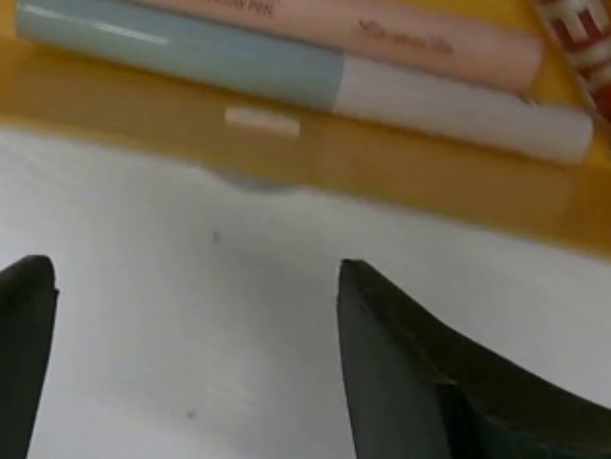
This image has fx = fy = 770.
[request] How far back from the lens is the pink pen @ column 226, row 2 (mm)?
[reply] The camera is 154 millimeters from the pink pen @ column 226, row 2.
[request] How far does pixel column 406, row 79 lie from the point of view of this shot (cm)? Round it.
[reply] The depth is 16 centimeters.
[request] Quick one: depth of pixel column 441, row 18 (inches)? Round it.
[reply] 6 inches, roughly.
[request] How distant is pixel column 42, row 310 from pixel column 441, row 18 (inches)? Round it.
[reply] 4 inches or so.
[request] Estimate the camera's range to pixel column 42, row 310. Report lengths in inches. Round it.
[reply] I'd estimate 5 inches.
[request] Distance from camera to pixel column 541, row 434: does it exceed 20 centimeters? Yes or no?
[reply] no
